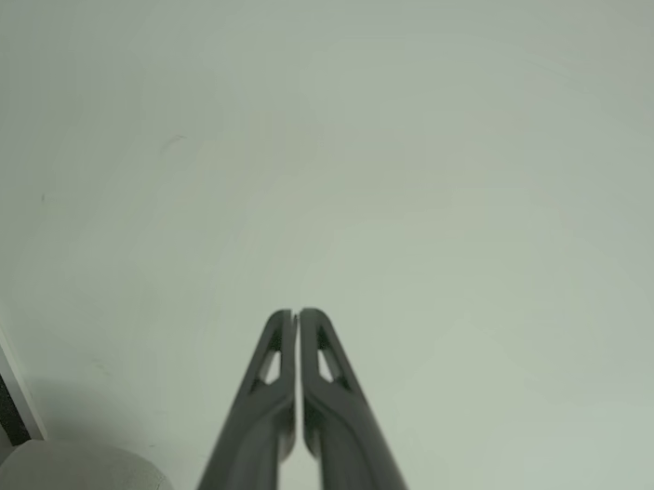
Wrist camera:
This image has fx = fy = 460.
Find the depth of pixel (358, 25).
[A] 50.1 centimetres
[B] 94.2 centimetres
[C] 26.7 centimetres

[A]

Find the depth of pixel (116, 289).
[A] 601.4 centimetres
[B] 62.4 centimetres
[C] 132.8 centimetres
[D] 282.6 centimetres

[B]

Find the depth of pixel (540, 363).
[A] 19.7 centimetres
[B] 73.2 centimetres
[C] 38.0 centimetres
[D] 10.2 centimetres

[B]

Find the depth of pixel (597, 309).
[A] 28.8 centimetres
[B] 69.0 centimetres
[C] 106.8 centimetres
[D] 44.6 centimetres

[B]

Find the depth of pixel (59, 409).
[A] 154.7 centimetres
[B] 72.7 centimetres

[B]

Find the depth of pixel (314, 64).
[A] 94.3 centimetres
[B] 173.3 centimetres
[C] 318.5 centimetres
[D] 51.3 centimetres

[D]

